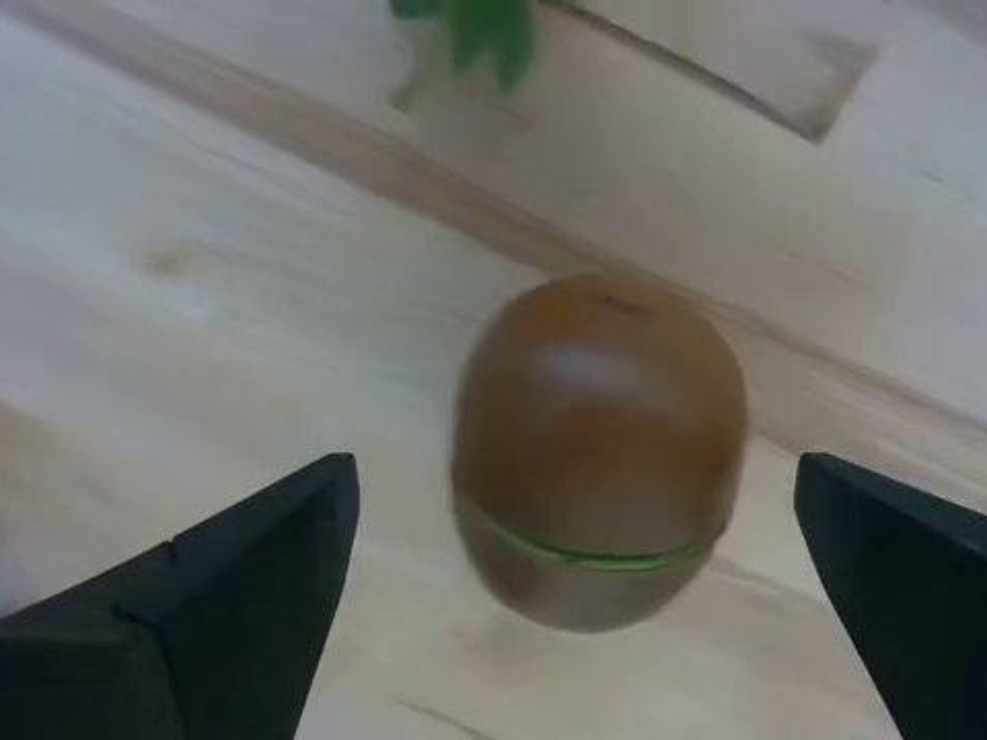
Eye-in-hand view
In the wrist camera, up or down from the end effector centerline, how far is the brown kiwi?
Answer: up: 0.9 cm
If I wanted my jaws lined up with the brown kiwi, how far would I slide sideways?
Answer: left: 0.1 cm
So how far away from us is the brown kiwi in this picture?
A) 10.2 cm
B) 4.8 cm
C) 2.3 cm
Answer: A
